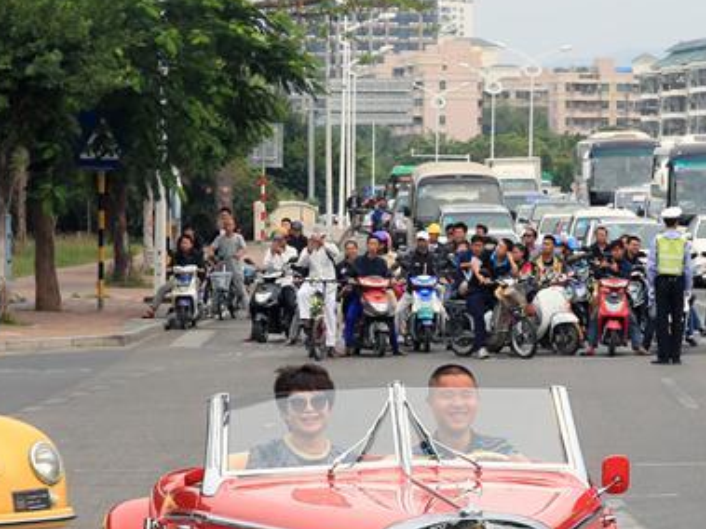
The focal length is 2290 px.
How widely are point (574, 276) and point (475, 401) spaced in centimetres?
2467

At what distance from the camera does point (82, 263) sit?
6553cm

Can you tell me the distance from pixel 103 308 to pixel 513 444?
1411 inches

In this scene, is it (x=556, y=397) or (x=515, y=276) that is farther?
(x=515, y=276)

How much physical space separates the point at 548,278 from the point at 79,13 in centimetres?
1058

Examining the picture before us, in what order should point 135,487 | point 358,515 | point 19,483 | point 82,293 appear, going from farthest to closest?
point 82,293, point 135,487, point 19,483, point 358,515

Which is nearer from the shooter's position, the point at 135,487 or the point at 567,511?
the point at 567,511

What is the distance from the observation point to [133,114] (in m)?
41.7

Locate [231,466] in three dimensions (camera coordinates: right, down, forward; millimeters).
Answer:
(-446, 744, 8425)

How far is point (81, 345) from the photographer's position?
35512 millimetres

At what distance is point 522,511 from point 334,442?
108 centimetres

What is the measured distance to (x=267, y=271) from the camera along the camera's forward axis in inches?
1425

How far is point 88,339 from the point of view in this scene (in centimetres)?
3595

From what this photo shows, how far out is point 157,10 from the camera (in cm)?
4237

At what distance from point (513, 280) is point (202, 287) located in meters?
10.2

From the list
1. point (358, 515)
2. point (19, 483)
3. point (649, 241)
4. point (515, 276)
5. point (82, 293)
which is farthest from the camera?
point (82, 293)

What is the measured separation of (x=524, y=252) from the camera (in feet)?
111

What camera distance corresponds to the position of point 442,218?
4330cm

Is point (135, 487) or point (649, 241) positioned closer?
point (135, 487)

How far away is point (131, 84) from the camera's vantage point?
129 feet

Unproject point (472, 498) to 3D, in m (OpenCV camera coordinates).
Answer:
(0.40, 0.78, 7.65)

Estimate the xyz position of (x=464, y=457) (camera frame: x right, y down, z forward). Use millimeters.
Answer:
(405, 699, 8300)

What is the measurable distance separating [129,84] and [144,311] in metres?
5.34
